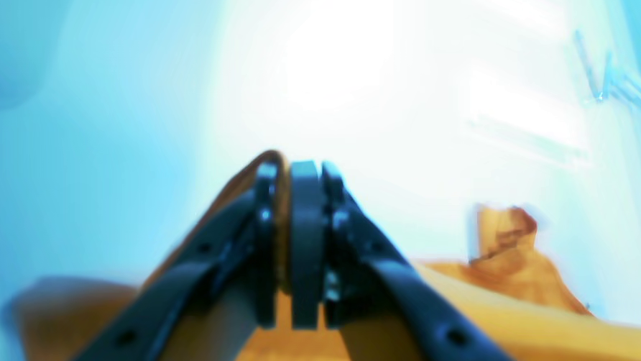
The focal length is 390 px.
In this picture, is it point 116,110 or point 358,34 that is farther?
point 358,34

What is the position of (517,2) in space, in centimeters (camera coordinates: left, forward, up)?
(-31.2, 66.7, 28.3)

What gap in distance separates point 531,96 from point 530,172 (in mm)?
130

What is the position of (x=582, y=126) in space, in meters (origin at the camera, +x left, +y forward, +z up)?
(-0.402, 0.635, 0.081)

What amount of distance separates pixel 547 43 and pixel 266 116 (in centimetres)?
53.3

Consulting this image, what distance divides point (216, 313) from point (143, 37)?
1.094 ft

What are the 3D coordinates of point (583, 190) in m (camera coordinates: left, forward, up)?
(-0.374, 0.580, -0.015)

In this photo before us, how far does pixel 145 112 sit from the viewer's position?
31.9cm

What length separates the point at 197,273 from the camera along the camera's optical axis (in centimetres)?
7.5

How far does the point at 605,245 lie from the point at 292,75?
0.497 m

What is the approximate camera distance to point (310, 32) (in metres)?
0.439

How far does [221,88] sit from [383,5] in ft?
0.865

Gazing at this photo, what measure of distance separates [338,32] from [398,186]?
0.188 metres

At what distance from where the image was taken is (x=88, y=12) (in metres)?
0.326

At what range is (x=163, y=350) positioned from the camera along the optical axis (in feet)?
0.194

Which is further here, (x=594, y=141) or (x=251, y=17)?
(x=594, y=141)

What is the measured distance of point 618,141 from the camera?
0.674 metres

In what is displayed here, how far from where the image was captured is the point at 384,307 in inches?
2.96

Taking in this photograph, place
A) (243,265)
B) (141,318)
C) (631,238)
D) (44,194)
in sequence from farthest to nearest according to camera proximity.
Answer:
1. (631,238)
2. (44,194)
3. (243,265)
4. (141,318)

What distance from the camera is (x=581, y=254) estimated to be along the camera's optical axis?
1.748ft

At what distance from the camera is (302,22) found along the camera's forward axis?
0.439 m

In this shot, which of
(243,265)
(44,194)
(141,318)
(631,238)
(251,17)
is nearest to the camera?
(141,318)
